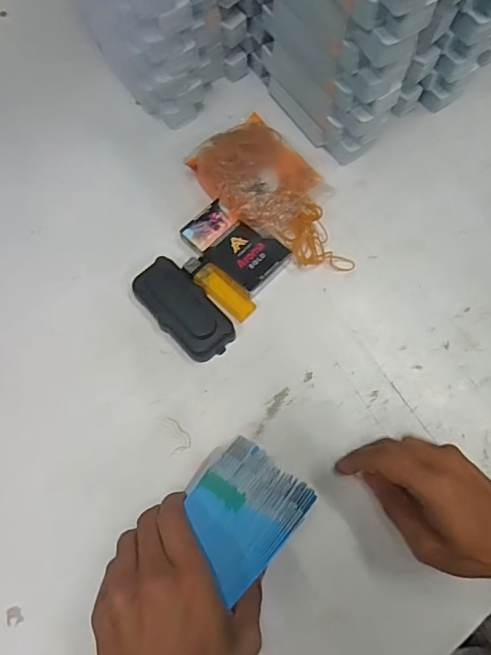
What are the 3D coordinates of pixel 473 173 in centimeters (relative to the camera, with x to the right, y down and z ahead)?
(25.0, -16.8, 49.4)

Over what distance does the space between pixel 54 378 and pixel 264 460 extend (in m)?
0.214

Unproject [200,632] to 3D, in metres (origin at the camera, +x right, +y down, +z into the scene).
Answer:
(-0.027, 0.183, 0.271)

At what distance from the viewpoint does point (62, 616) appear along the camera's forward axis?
14.07 inches

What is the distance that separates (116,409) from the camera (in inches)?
16.25

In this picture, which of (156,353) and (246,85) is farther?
(246,85)

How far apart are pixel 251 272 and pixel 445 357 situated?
199 millimetres

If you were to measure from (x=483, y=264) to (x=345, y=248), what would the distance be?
139 millimetres

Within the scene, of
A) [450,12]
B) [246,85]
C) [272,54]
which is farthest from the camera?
[246,85]

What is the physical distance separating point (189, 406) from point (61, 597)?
7.12 inches

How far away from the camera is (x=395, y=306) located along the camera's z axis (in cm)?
44.2

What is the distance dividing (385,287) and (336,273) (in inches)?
1.97

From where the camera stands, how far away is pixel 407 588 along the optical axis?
36.2cm

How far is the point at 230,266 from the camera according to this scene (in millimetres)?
438

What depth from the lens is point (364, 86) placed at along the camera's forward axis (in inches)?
15.62

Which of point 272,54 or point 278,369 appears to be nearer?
point 278,369

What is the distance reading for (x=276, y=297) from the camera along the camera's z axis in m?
0.443

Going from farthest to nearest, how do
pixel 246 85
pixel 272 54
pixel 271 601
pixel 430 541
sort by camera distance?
pixel 246 85, pixel 272 54, pixel 271 601, pixel 430 541

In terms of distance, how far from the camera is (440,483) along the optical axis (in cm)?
30.8

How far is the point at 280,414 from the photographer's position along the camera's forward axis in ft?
1.342

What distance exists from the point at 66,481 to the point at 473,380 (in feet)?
1.234

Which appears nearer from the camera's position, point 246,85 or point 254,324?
point 254,324

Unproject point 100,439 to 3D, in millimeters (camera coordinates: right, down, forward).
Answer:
(-130, 101, 405)
